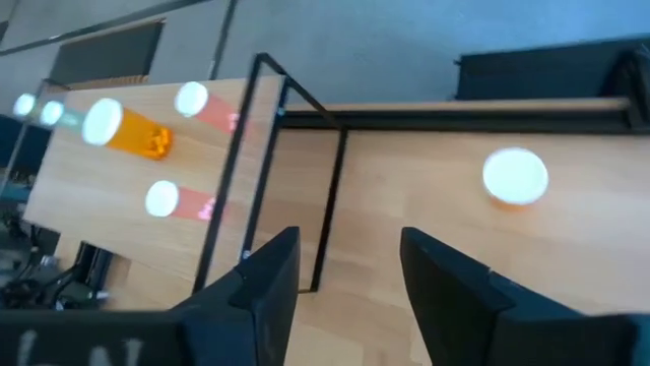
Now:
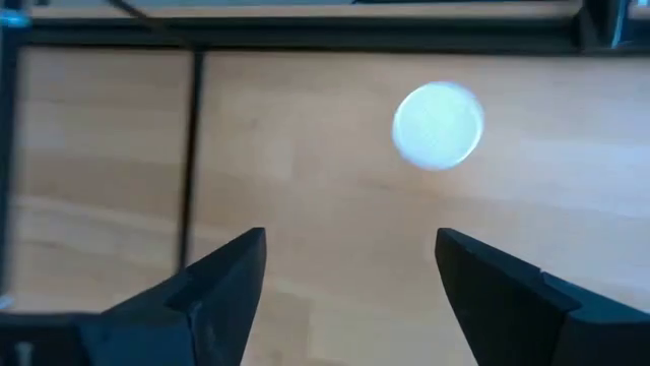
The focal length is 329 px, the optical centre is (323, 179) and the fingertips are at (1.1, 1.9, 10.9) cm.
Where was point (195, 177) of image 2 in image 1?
[334, 214]
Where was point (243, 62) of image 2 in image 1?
[374, 138]
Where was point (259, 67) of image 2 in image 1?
[386, 141]
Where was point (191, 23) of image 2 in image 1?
[349, 114]
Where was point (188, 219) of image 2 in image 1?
[325, 244]
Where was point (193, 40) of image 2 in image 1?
[346, 124]
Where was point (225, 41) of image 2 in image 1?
[367, 124]
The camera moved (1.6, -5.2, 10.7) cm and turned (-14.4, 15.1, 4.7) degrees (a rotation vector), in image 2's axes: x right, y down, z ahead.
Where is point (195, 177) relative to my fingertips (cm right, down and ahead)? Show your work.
Same point in image 1: (334, 214)
Lens distortion: small
Without the rotation = (334, 214) rotated by (14.4, -15.1, -4.7) degrees = (245, 133)
Disparity in x = 245 − 195 = 50 px
Pixels from centre = 245 − 323 = -78 px
Depth = (focal length × move right − pixels from centre × move ahead) ÷ disparity = (329 × 1.6 − (-78) × 10.7) ÷ 50 = (526.4 − (-834.6)) ÷ 50 = 1361 ÷ 50 = 27.2 cm
Right of the camera = (x − centre x) × depth ÷ focal length = (195 − 323) × 27.2 ÷ 329 = -10.6 cm
Down from the camera = (y − centre y) × depth ÷ focal length = (177 − 179) × 27.2 ÷ 329 = -0.2 cm
Offset = (right, down, depth) − fingertips = (-10.6, -0.2, 27.2) − (1.1, 1.9, 10.9) = (-11.7, -2.1, 16.3) cm
Between the fingers? no
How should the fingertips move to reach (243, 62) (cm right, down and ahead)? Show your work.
Same point in image 1: (374, 138)
Lens distortion: small
Without the rotation = (374, 138) rotated by (14.4, -15.1, -4.7) degrees = (280, 49)
Disparity in x = 280 − 243 = 37 px
Pixels from centre = 280 − 323 = -43 px
Depth = (focal length × move right − pixels from centre × move ahead) ÷ disparity = (329 × 1.6 − (-43) × 10.7) ÷ 37 = (526.4 − (-460.1)) ÷ 37 = 986.5 ÷ 37 = 26.7 cm
Right of the camera = (x − centre x) × depth ÷ focal length = (243 − 323) × 26.7 ÷ 329 = -6.5 cm
Down from the camera = (y − centre y) × depth ÷ focal length = (62 − 179) × 26.7 ÷ 329 = -9.5 cm
Offset = (right, down, depth) − fingertips = (-6.5, -9.5, 26.7) − (1.1, 1.9, 10.9) = (-7.6, -11.4, 15.8) cm
Between the fingers? no
